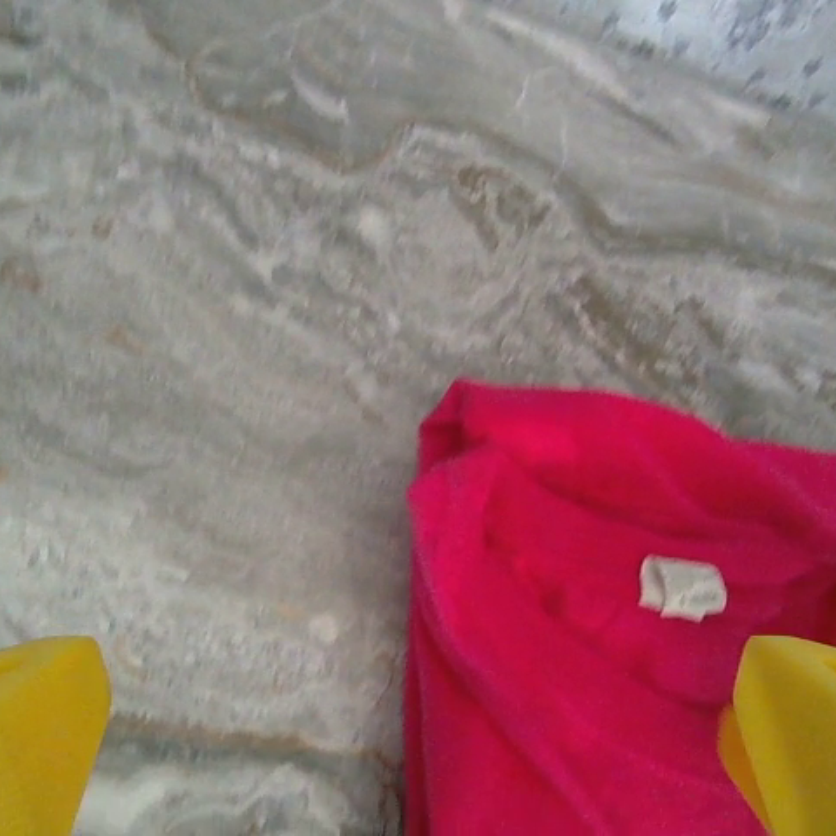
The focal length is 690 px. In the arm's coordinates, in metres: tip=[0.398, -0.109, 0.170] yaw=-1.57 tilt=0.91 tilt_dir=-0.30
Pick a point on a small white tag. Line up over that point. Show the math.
Small white tag: at (681, 587)
Going straight down, the gripper lands at: (260, 700)
Error right in the picture ≈ 0.133 m
Error up in the picture ≈ 0.035 m
Picture right, in the arm's axes = (cos(yaw), sin(yaw)) = (cos(-1.57), sin(-1.57)) = (0.001, -1.000)
Picture up, in the arm's axes = (-sin(yaw), cos(yaw)) = (1.000, 0.001)
Move = error right × picture right + error up × picture up = 0.133 × (0.001, -1.000) + 0.035 × (1.000, 0.001) = (0.035, -0.133) m
Goal = tip + move = (0.398, -0.109) + (0.035, -0.133) = (0.433, -0.242) m
Distance to move = √(0.035² + (-0.133)²) = 0.138 m
Already lined up (within 0.02 m)? 0.138 ≥ 0.02, so no
